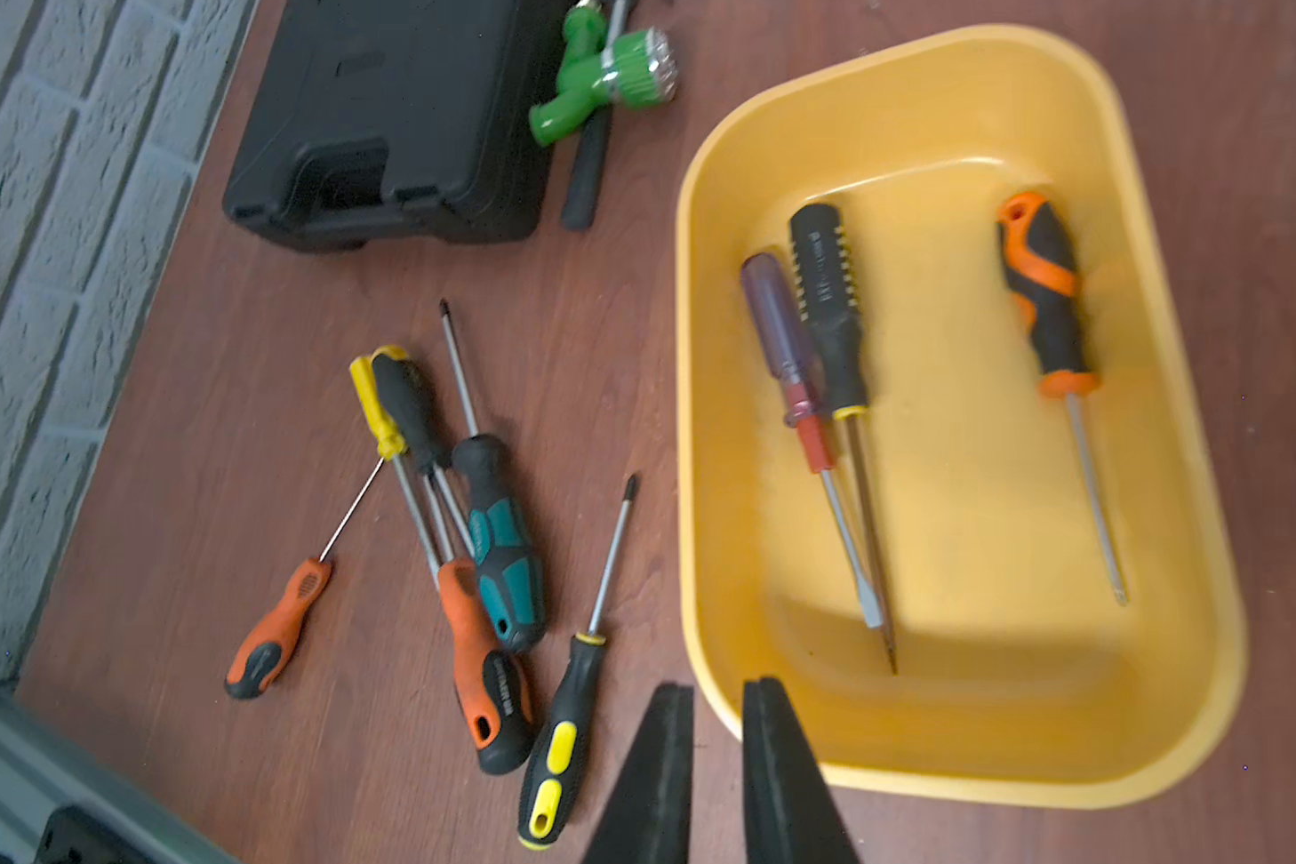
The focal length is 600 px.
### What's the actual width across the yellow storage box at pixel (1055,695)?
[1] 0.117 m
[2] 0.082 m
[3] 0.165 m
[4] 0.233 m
[3] 0.165 m

